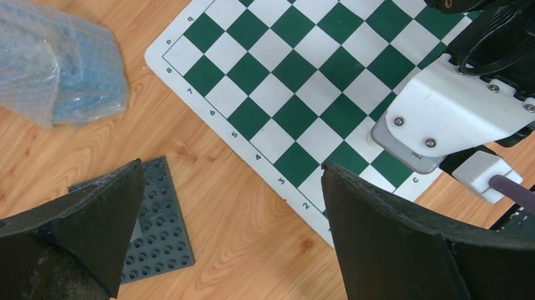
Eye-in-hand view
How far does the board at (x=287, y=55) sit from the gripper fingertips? 23.7 centimeters
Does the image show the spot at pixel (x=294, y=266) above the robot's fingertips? no
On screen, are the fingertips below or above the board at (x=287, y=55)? below
